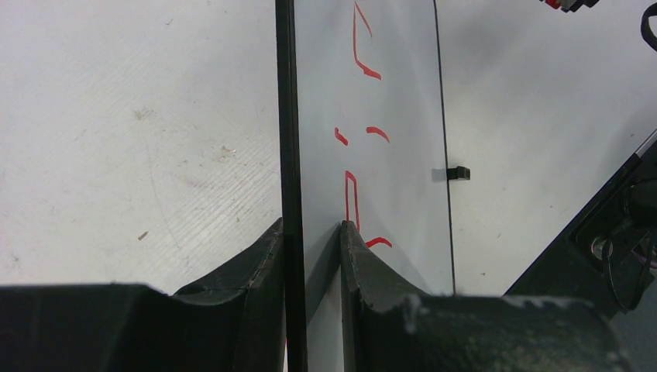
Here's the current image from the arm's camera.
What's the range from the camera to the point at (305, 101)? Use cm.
About 13.3 centimeters.
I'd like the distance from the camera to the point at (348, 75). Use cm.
Looks like 16.9 centimeters.
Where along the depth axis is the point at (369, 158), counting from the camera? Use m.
The depth is 0.186 meters.
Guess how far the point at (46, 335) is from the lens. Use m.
About 0.031 meters from the camera.
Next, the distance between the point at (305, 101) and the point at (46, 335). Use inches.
Around 4.5 inches.
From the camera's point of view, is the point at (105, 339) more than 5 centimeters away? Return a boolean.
False
